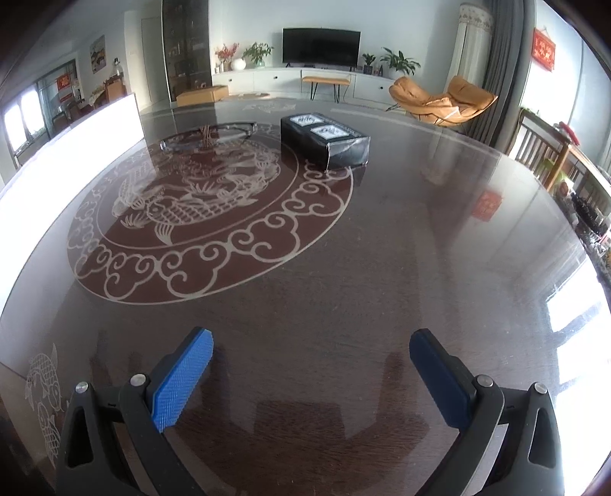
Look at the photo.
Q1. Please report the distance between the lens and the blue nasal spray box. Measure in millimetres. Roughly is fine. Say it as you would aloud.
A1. Not found.

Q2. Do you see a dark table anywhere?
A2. Yes.

